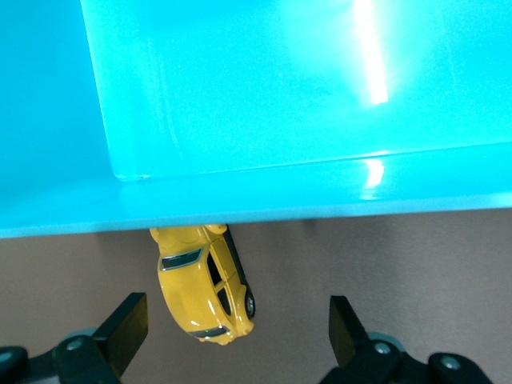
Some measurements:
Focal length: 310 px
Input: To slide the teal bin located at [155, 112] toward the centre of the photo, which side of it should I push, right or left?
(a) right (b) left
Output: b
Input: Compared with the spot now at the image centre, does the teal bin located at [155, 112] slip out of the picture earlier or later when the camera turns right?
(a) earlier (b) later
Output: a
